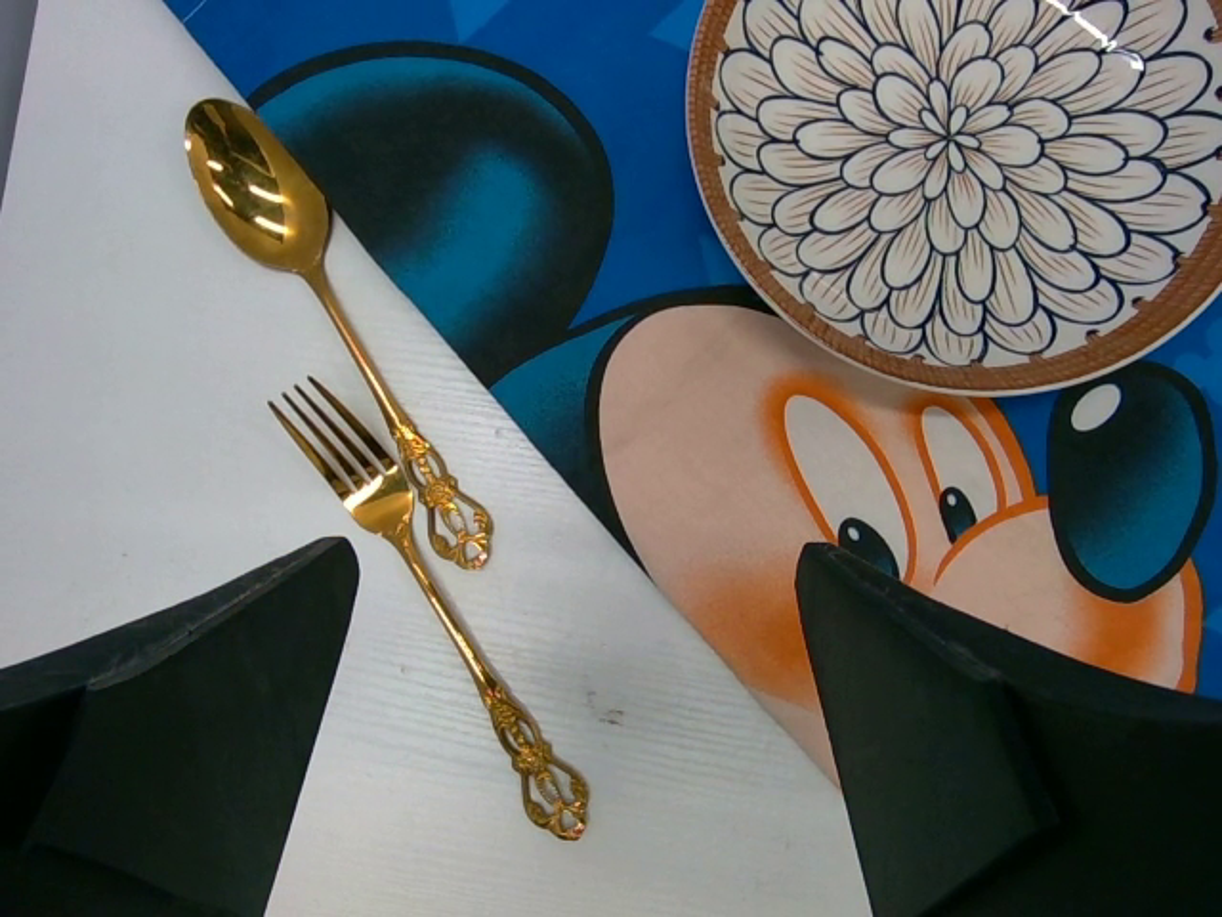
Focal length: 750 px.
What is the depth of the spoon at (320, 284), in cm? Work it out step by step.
Actual size ~ 19.6 cm
Opposite edges: (199, 102), (490, 539)
Size in pixels = sqrt((490 - 199)**2 + (539 - 102)**2) = 525 px
Distance = focal length * actual size / size in pixels = 750 * 19.6 / 525 = 28.0 cm
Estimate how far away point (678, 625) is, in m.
0.289
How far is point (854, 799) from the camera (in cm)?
11.7
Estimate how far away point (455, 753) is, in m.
0.291
